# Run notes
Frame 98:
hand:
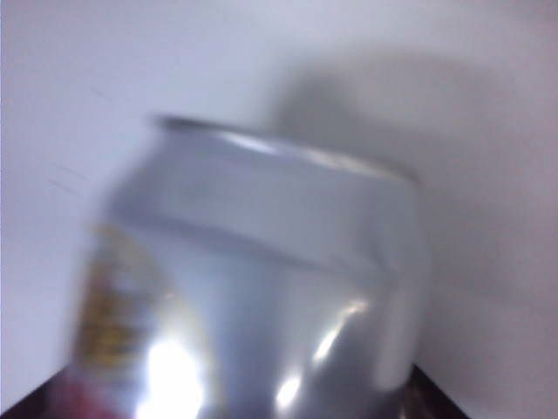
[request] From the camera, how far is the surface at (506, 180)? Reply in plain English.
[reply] 0.104 metres or so.
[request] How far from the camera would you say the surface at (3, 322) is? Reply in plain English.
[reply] 0.139 metres.
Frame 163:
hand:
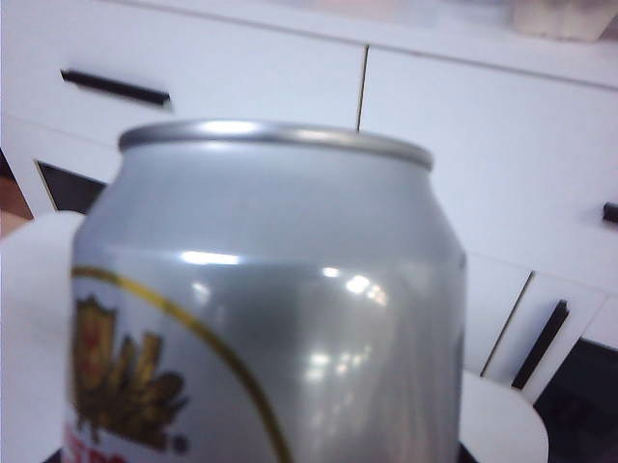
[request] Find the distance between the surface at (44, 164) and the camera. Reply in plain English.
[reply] Looks like 0.702 metres.
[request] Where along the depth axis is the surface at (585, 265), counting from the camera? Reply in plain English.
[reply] Estimated at 0.420 metres.
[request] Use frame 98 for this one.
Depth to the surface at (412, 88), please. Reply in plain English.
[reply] Estimated at 0.109 metres.
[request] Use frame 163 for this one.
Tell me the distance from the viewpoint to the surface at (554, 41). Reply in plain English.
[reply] Roughly 0.343 metres from the viewpoint.
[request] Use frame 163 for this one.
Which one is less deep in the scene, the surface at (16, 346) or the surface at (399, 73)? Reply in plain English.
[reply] It looks like the surface at (399, 73) is nearer.
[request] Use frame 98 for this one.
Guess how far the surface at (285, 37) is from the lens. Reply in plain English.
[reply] It's about 0.116 metres away.
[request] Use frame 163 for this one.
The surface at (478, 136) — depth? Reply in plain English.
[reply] The surface at (478, 136) sits about 0.388 metres away.
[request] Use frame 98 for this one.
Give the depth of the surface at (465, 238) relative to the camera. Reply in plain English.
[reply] About 0.107 metres from the camera.
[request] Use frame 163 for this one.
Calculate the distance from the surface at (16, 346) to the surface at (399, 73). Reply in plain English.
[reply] Approximately 0.503 metres.
